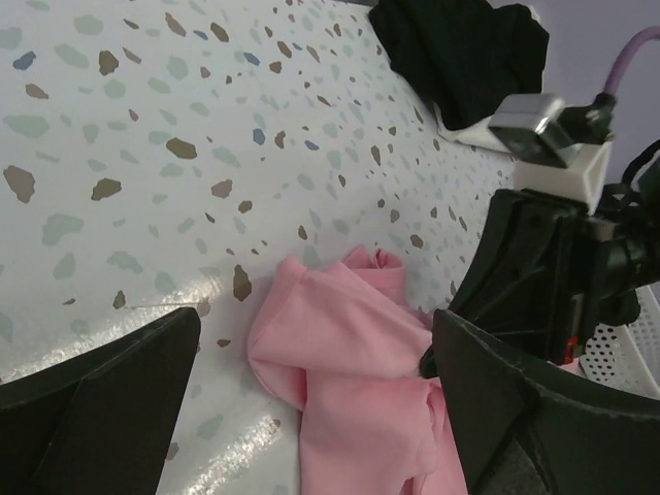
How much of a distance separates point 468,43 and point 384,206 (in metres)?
0.312

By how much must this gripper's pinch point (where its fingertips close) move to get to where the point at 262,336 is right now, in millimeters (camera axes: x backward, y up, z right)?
(-84, -25, -35)

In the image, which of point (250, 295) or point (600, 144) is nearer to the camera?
point (600, 144)

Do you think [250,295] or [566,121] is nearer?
[566,121]

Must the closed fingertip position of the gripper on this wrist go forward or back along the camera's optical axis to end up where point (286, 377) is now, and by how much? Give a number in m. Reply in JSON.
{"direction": "forward", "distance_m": 0.105}

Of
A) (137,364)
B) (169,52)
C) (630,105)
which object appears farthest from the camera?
(630,105)

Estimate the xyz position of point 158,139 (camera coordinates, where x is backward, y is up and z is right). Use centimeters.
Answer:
(-26.8, 7.5, -12.0)

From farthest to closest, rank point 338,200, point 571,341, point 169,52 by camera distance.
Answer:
point 338,200, point 169,52, point 571,341

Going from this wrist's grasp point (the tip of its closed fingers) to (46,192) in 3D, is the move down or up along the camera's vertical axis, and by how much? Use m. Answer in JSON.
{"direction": "up", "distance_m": 0.056}

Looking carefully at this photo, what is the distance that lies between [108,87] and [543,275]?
0.296 metres

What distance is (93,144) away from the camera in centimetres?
23.9

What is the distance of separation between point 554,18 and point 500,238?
622 millimetres

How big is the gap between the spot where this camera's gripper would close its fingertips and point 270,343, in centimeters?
9.3

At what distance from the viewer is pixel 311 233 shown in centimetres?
33.3

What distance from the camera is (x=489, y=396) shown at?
0.313 ft

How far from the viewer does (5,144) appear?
0.209 m

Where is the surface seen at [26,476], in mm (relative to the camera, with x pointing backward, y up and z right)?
(-65, -37, -51)

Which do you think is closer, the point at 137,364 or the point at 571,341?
the point at 137,364

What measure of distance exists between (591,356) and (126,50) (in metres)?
0.664

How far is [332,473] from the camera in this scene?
9.85 inches

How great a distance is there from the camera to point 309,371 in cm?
25.0

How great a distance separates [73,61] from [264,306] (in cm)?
19.4

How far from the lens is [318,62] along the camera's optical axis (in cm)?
41.9

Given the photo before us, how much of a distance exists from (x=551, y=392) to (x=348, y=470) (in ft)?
0.688

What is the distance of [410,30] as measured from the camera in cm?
51.3

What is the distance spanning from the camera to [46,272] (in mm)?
202

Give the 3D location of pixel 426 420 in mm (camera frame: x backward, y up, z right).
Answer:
(-250, -106, 56)
